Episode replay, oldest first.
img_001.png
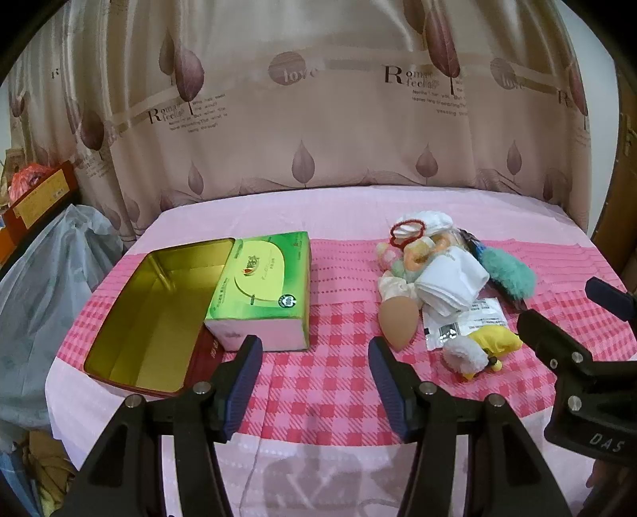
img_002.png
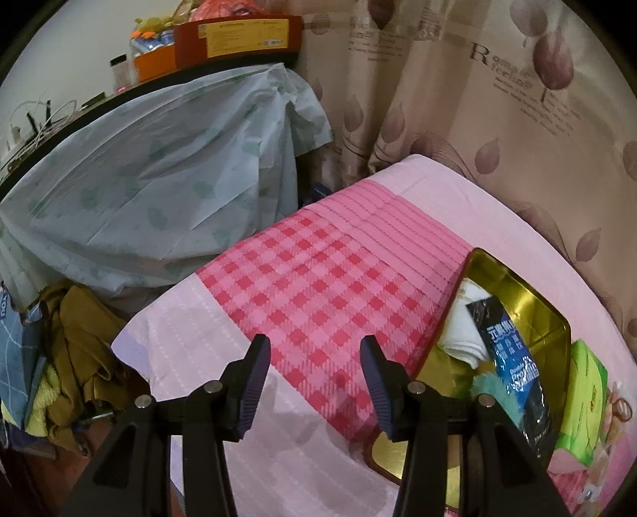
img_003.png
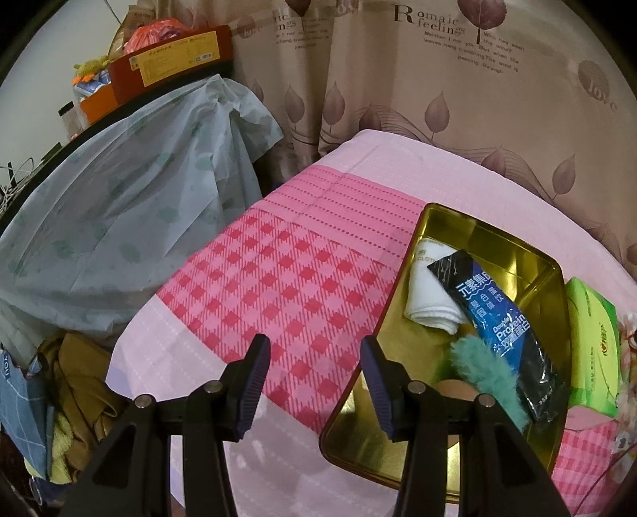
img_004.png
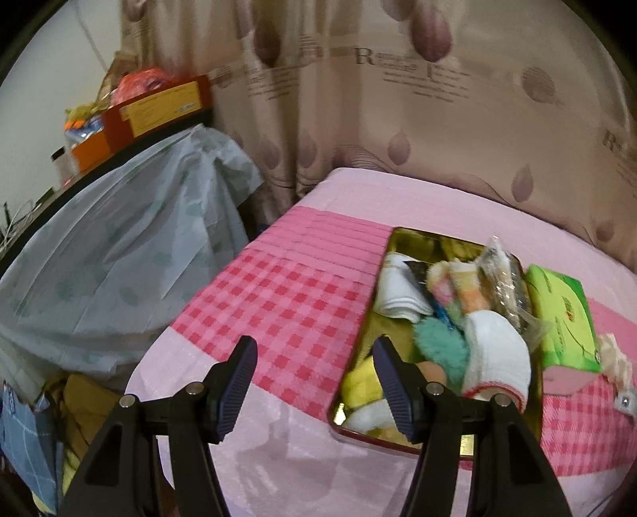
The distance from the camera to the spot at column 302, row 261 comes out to 32 centimeters.
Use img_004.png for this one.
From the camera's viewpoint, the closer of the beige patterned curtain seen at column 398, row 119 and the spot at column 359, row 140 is the beige patterned curtain seen at column 398, row 119.
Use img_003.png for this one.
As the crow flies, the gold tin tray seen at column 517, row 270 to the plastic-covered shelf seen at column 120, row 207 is 77 centimeters.
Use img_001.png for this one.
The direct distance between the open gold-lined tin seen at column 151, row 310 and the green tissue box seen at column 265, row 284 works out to 22 centimeters.
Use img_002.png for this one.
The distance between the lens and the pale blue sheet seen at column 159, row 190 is 50 centimeters.
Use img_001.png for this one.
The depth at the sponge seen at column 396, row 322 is 22 centimeters.
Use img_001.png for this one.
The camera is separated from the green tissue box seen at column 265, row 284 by 23 centimeters.
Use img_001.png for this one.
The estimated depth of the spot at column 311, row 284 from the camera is 31 centimeters.
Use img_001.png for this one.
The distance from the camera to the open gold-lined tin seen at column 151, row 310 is 31 centimeters.
